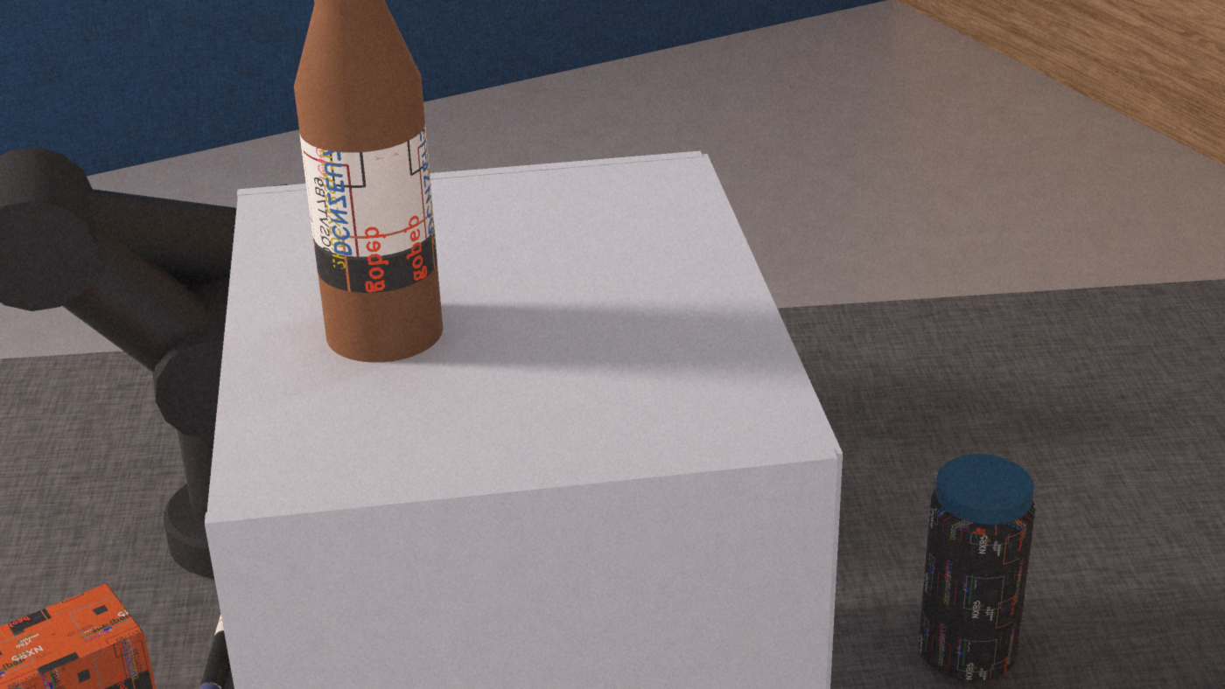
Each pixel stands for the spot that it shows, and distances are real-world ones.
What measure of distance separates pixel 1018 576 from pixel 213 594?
0.584 metres

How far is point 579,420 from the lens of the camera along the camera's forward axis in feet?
2.687

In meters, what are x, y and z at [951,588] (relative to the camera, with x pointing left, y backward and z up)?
(-0.225, -1.151, -0.162)

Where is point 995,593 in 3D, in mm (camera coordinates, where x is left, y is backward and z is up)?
(-252, -1144, -164)

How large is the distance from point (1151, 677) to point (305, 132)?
715mm

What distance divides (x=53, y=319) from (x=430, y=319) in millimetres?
2762

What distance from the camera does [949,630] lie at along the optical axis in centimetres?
116.8

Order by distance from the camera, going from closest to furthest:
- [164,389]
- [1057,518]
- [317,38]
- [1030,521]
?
[317,38]
[1030,521]
[164,389]
[1057,518]

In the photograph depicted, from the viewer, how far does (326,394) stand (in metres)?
0.844

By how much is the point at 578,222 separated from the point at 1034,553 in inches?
20.29

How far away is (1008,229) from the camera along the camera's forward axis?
367.0 centimetres

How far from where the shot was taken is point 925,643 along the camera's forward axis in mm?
1196

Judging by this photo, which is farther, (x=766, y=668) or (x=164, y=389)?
(x=164, y=389)

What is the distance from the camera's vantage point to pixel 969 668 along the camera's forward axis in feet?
3.863

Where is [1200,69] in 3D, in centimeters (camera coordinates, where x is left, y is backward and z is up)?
(-132.1, -390.1, 61.9)

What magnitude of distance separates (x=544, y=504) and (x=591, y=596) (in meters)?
0.059

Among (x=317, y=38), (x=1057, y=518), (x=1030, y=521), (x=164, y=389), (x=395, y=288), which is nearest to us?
(x=317, y=38)

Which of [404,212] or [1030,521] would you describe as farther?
[1030,521]

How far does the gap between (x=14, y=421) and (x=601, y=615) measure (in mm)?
859

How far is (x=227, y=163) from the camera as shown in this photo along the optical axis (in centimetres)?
404.9

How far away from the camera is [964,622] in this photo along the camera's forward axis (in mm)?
1159

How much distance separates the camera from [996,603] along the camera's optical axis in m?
1.149

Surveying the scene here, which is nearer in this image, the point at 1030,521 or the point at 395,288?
the point at 395,288
